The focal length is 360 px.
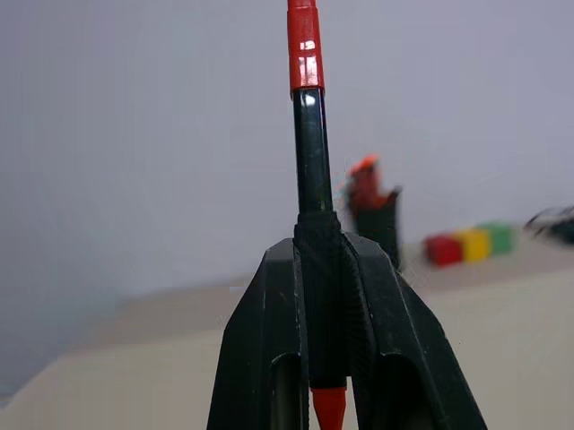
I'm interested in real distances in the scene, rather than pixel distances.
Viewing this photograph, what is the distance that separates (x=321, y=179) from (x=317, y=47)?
0.136 feet

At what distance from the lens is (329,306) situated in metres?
0.088

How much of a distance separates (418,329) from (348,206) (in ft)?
1.579

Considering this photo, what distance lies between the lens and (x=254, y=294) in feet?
0.237

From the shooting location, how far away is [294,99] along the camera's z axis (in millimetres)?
105

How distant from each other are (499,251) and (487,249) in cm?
2.0

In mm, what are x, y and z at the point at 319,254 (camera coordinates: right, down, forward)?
(8, 10, 91)

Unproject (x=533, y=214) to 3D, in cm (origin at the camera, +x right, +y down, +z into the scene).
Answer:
(45.1, -0.3, 65.2)

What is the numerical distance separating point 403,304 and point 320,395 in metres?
0.038

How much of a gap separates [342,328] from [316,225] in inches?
1.05

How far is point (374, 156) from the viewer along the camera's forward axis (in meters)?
0.632

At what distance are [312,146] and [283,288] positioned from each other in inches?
1.79

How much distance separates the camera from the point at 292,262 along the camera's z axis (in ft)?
0.261

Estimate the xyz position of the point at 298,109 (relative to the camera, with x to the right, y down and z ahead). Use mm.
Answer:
(3, -31, 104)

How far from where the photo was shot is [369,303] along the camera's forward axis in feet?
0.217

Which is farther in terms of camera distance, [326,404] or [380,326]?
[326,404]

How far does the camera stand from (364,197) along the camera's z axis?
521mm

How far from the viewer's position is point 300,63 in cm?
10.5

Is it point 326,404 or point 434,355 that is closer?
point 434,355

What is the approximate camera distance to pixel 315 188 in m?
0.098
